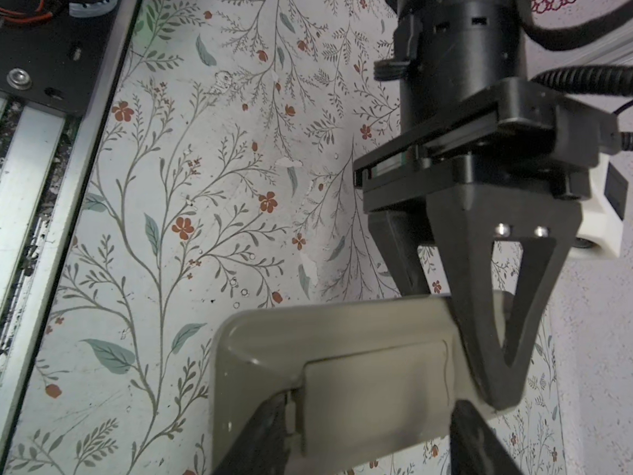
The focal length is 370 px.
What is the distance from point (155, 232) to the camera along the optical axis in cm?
29.4

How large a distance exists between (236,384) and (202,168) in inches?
9.66

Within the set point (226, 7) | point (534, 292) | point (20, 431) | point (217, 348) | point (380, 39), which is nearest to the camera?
point (217, 348)

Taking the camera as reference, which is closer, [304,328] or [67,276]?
[304,328]

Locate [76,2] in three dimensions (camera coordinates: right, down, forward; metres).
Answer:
(-0.165, -0.154, 0.271)

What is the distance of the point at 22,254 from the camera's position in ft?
0.830

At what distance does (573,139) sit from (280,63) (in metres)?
0.332

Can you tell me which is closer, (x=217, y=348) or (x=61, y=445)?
(x=217, y=348)

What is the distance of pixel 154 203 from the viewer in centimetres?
29.7

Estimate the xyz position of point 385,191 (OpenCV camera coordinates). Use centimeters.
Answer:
(3.1, -1.9, 15.7)

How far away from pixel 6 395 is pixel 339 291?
0.803ft

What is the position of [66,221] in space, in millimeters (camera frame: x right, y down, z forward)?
(-162, -11, 267)

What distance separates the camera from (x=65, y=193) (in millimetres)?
269

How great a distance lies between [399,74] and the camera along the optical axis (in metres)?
0.150

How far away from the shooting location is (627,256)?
57.5cm

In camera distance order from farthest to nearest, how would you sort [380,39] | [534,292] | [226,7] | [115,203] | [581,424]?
[581,424]
[380,39]
[226,7]
[115,203]
[534,292]

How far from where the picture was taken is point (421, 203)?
145mm

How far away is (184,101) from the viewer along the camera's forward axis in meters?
0.322

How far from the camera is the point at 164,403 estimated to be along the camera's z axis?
0.923ft

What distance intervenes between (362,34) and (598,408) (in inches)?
27.15

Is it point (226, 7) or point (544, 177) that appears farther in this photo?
point (226, 7)

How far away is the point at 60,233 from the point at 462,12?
0.270 metres

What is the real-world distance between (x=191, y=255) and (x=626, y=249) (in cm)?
69.9
